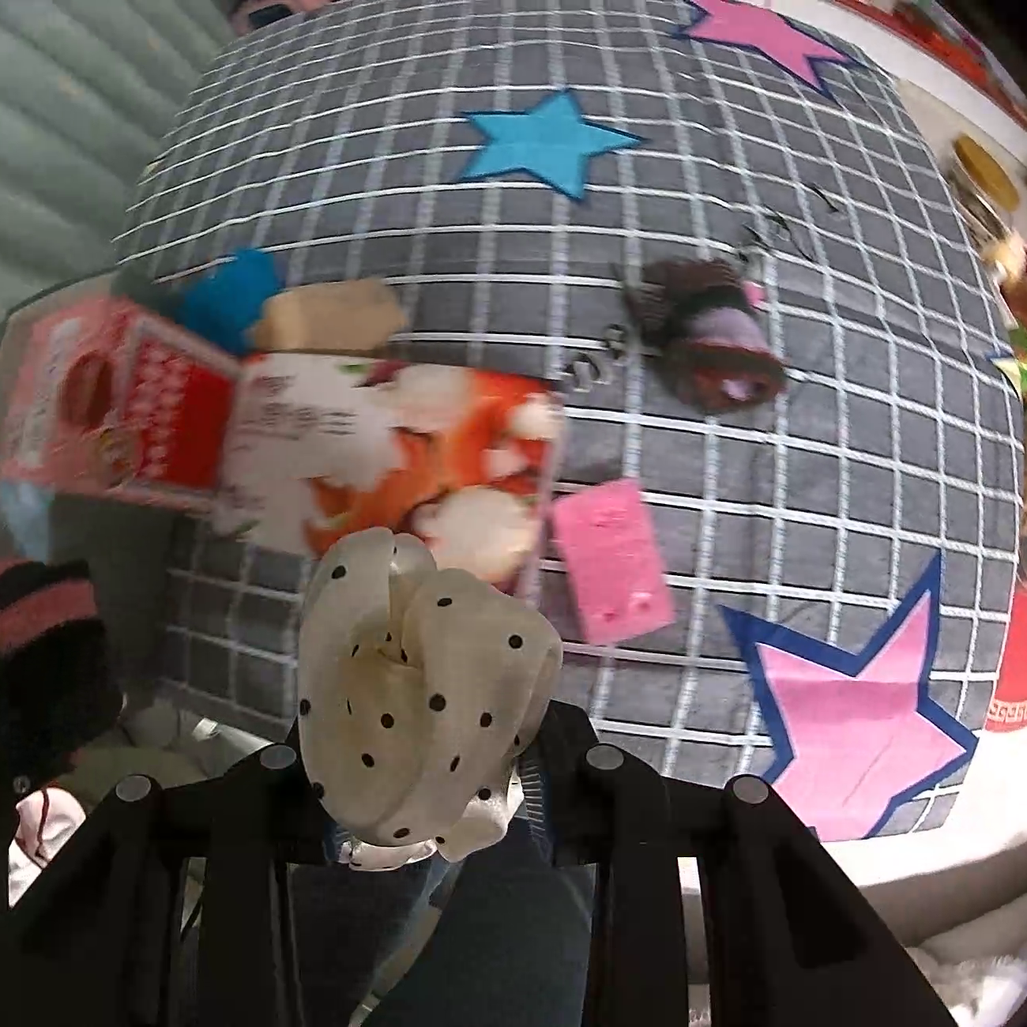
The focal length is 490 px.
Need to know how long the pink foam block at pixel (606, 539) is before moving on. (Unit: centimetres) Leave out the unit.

7.0

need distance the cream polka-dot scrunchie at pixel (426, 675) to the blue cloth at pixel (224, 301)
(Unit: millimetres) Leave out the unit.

251

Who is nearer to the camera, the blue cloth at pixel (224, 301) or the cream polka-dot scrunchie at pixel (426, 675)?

cream polka-dot scrunchie

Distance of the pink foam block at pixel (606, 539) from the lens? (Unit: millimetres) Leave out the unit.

208

